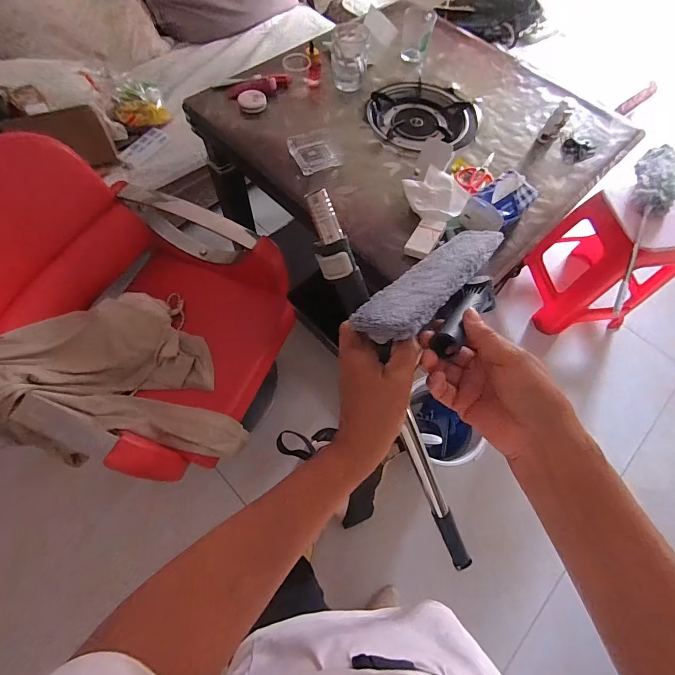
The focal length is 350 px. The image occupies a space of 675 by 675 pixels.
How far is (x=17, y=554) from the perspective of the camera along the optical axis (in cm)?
126.3

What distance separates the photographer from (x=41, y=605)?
1.248 m

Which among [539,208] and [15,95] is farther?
[15,95]

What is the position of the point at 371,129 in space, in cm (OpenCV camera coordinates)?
(8.9, -54.1, 91.9)

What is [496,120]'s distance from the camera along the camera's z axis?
979 millimetres

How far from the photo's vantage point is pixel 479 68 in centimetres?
104.5

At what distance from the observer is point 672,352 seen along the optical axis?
1.486 metres

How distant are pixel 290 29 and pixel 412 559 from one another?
2.236 metres

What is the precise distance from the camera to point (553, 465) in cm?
23.8

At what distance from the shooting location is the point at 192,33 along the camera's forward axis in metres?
1.575

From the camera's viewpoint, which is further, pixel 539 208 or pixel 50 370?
pixel 539 208

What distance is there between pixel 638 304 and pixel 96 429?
6.279ft

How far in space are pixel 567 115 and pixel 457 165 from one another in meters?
0.306

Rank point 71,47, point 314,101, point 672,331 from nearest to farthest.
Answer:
point 314,101
point 71,47
point 672,331

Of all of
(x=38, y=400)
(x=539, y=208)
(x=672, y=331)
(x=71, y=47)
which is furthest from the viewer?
(x=672, y=331)

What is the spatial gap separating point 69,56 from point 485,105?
4.791ft

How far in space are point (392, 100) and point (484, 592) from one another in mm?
1421

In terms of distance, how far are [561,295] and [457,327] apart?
1412 mm

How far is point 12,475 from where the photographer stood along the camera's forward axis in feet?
4.138

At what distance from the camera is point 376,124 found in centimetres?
96.2

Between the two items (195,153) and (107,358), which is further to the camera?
(195,153)

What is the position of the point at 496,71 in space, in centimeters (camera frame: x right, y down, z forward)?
(46.6, -78.1, 104.0)

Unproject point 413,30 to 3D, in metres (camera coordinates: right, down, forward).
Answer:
(0.215, -0.871, 1.005)
